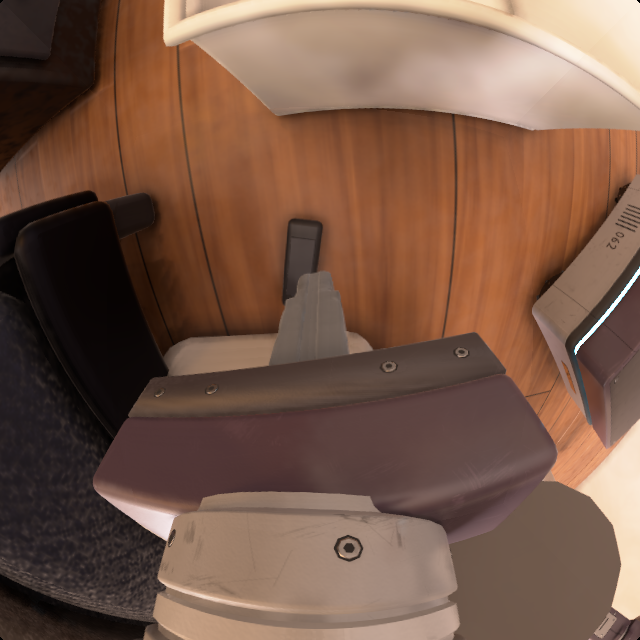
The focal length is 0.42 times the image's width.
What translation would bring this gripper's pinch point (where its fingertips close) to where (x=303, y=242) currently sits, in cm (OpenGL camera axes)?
(-2.1, 8.6, -18.1)

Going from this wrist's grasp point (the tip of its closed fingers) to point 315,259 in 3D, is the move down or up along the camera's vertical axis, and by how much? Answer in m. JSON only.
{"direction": "up", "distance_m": 0.065}

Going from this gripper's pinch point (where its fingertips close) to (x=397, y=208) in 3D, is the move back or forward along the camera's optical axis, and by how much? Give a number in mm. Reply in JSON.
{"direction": "forward", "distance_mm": 169}

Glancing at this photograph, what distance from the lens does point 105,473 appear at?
0.152 feet

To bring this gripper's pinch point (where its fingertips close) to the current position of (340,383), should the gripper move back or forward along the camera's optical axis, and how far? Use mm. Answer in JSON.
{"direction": "back", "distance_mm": 118}

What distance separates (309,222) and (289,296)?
11.7 centimetres

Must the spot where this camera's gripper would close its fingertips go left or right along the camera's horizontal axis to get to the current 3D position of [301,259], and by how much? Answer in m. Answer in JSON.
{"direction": "left", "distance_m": 0.025}

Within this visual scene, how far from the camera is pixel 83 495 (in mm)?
185

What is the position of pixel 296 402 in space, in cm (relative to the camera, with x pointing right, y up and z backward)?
(-0.6, -2.0, -6.4)

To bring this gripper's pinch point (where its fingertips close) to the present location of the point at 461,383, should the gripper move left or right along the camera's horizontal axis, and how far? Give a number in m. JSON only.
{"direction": "right", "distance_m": 0.035}

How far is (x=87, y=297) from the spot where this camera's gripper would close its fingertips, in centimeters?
23.7

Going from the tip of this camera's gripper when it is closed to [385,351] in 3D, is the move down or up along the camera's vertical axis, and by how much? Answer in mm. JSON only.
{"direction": "down", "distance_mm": 30}

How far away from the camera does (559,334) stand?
30.9cm

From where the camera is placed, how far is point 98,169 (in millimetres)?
313

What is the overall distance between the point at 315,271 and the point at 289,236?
2.53 inches

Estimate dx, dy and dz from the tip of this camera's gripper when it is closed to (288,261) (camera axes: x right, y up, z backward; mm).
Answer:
(-44, 63, -199)

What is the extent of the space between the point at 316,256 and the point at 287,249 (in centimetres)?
4.3

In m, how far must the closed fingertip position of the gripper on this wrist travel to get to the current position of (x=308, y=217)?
0.221

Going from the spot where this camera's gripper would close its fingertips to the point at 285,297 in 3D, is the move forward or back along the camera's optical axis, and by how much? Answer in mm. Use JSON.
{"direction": "forward", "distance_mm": 229}

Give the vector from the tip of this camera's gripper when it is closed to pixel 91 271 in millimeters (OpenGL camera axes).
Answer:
(-238, 30, -26)
